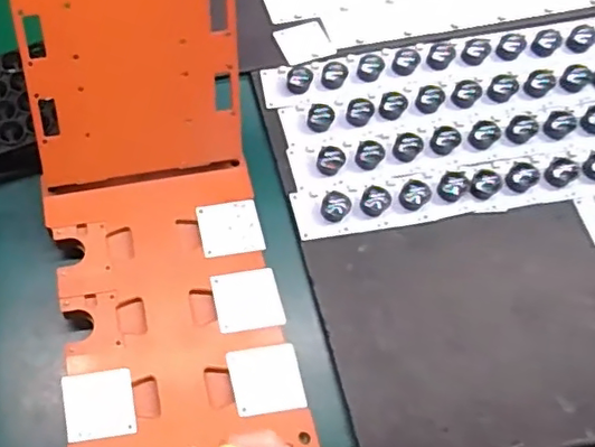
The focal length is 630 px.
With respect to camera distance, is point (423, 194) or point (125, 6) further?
point (423, 194)

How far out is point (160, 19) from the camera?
17.70 inches

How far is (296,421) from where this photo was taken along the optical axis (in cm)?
44.8

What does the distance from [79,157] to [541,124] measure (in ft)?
1.325

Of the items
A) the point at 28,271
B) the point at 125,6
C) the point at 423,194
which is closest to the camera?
the point at 125,6

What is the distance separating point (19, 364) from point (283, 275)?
8.83 inches

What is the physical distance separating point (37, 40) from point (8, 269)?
0.188 metres

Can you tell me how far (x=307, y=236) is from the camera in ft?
1.767

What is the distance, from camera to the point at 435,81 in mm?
631

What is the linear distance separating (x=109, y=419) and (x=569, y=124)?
1.527 ft

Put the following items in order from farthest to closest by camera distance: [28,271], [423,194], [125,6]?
[423,194]
[28,271]
[125,6]

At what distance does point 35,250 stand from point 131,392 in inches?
6.10

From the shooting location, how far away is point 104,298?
0.452 meters

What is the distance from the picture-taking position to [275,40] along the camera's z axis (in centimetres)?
62.4

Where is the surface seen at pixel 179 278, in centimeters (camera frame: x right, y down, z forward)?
(-9.2, 4.2, 47.2)

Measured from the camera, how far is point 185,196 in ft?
1.636

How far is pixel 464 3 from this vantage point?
0.685 meters

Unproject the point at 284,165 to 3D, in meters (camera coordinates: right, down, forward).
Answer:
(-0.017, -0.051, 0.568)

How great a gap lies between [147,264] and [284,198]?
0.140 metres

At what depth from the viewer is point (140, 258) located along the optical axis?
47.3 centimetres

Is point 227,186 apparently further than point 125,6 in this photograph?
Yes

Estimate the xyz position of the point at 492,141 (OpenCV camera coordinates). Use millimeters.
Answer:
(153, -69, 603)
